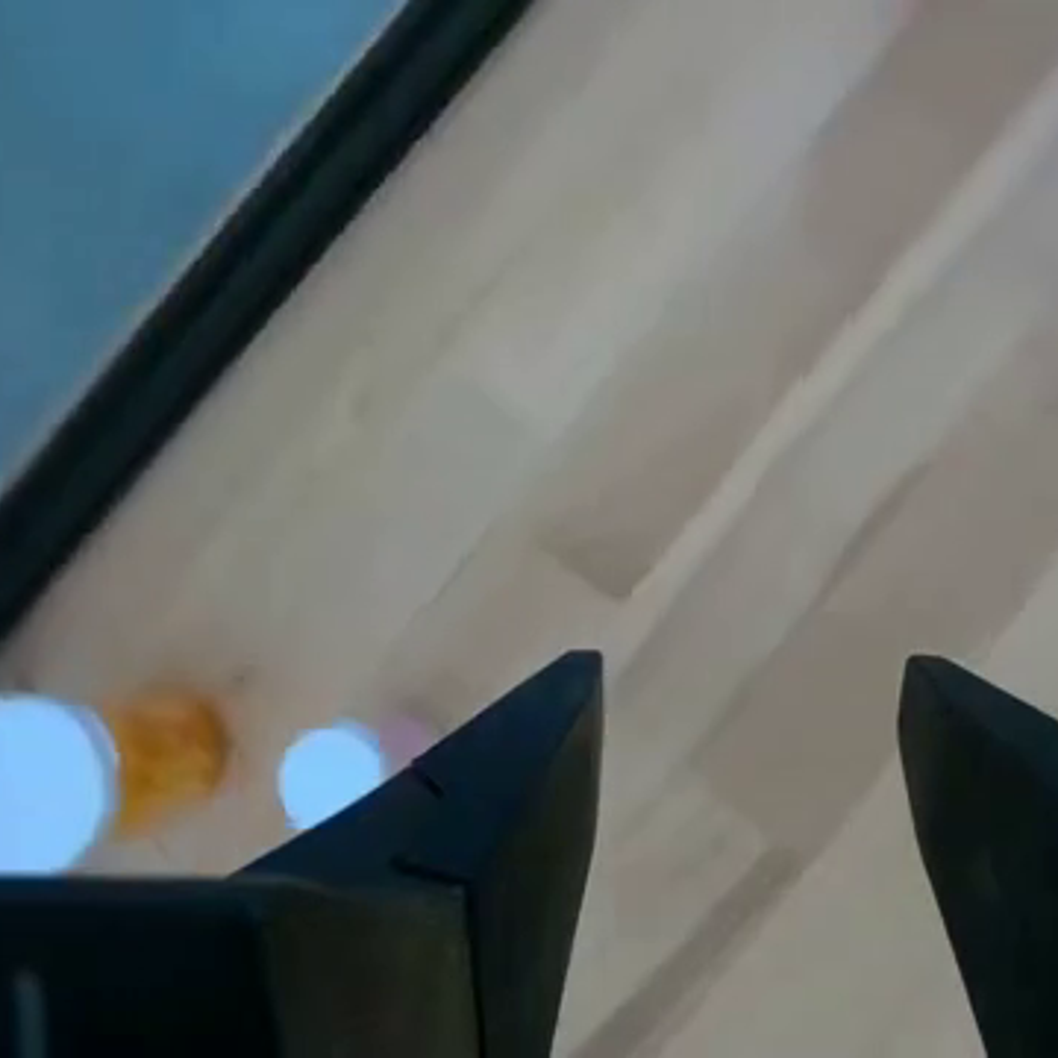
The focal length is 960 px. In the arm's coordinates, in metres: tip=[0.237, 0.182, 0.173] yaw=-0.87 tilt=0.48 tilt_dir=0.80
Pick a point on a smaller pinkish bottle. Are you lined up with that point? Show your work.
Smaller pinkish bottle: pixel (348, 768)
Spot straight below the gripper: (736, 678)
Offset right in the image: about -0.095 m
Offset up in the image: about -0.021 m
Image right, in the arm's axes = (cos(yaw), sin(yaw)) = (cos(-0.87), sin(-0.87)) = (0.645, -0.764)
Image up, in the arm's axes = (-sin(yaw), cos(yaw)) = (0.764, 0.645)
Move = offset right * image right + offset up * image up = -0.095 * (0.645, -0.764) + (-0.021) * (0.764, 0.645) = (-0.077, 0.059) m
Target = tip + move = (0.237, 0.182) + (-0.077, 0.059) = (0.160, 0.241) m
Distance to move = sqrt((-0.077)^2 + 0.059^2) = 0.097 m
Lined up (within 0.02 m)? 0.097 >= 0.02, so no
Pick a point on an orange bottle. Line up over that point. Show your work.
Orange bottle: pixel (60, 768)
Spot straight below the gripper: (736, 678)
Offset right in the image: about -0.166 m
Offset up in the image: about -0.021 m
Image right, in the arm's axes = (cos(yaw), sin(yaw)) = (cos(-0.87), sin(-0.87)) = (0.645, -0.764)
Image up, in the arm's axes = (-sin(yaw), cos(yaw)) = (0.764, 0.645)
Move = offset right * image right + offset up * image up = -0.166 * (0.645, -0.764) + (-0.021) * (0.764, 0.645) = (-0.123, 0.113) m
Target = tip + move = (0.237, 0.182) + (-0.123, 0.113) = (0.114, 0.295) m
Distance to move = sqrt((-0.123)^2 + 0.113^2) = 0.167 m
Lined up before the move (within 0.02 m)? 0.167 >= 0.02, so no
